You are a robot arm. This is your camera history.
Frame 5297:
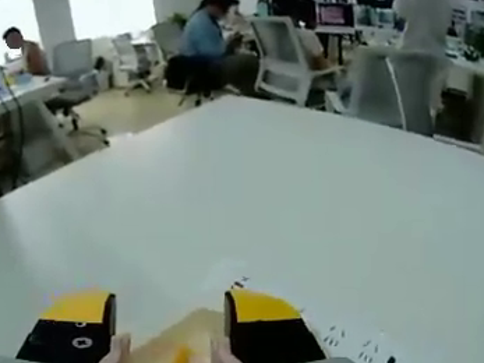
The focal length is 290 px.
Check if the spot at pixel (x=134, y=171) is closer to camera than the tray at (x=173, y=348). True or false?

False.

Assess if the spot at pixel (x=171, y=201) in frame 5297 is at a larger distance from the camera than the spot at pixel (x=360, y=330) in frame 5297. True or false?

True.

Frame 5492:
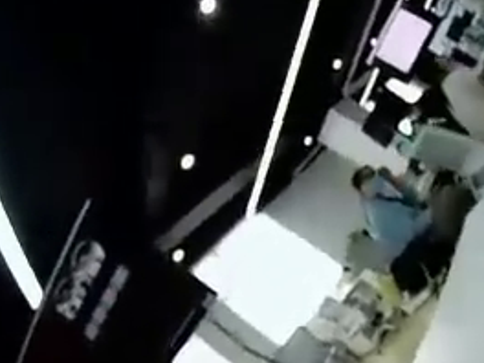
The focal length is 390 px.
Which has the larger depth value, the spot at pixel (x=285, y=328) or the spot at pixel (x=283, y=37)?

spot at pixel (x=285, y=328)

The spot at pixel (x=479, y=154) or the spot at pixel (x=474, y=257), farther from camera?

spot at pixel (x=479, y=154)

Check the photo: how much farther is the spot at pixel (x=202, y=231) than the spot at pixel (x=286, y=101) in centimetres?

87.8

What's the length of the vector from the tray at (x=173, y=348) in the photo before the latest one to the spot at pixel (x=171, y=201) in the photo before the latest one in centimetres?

26.7

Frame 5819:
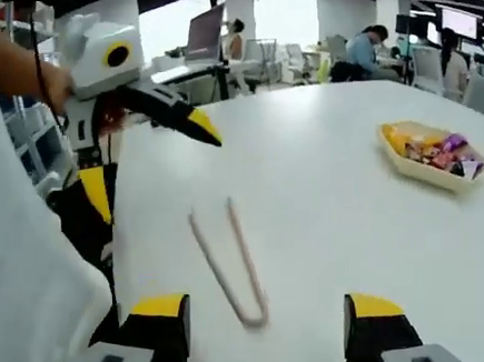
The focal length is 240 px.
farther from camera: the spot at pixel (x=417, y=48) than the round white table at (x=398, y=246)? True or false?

True.

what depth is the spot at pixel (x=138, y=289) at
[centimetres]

18.5

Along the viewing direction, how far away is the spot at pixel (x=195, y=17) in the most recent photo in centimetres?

87.8

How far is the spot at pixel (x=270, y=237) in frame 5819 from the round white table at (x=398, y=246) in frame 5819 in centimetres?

12.7

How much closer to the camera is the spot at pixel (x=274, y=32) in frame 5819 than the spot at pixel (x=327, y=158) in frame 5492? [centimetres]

247.8

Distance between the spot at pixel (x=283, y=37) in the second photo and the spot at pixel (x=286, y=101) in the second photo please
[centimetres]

82.4

